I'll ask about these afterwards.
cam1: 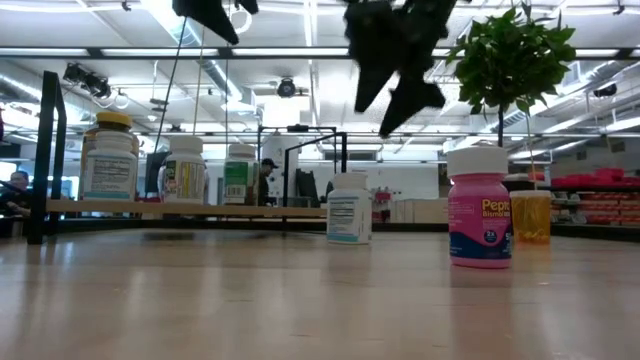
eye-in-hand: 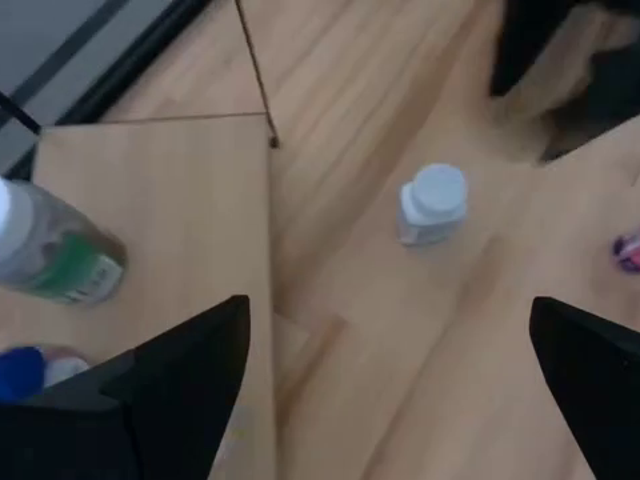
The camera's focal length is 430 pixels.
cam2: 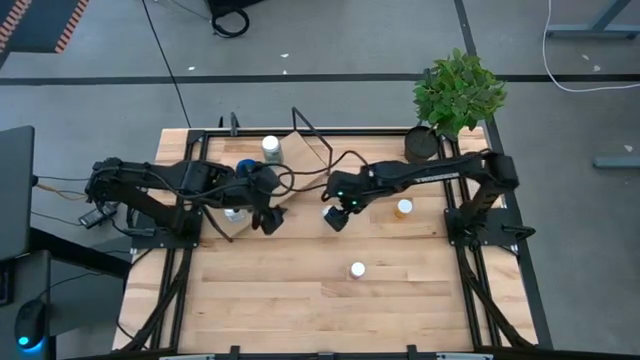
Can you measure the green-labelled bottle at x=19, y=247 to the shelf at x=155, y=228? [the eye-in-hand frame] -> 11.8 cm
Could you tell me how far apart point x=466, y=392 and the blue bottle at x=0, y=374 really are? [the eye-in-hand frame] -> 31.2 cm
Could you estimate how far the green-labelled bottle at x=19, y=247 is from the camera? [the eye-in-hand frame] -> 24.3 cm
